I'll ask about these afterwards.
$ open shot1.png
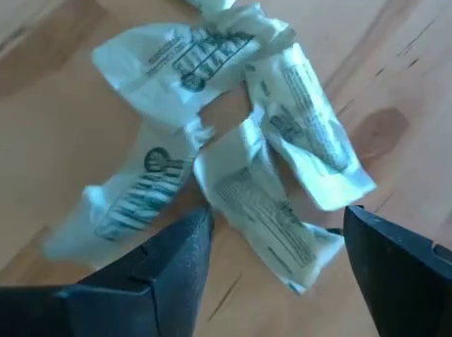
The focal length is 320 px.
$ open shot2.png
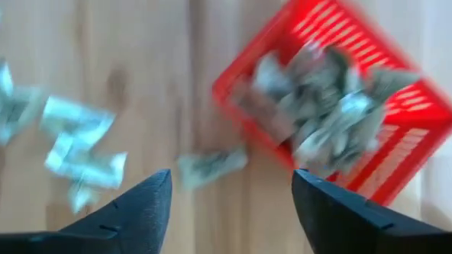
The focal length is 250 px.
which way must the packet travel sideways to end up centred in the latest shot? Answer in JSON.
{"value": "right"}
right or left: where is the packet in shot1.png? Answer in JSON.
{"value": "right"}
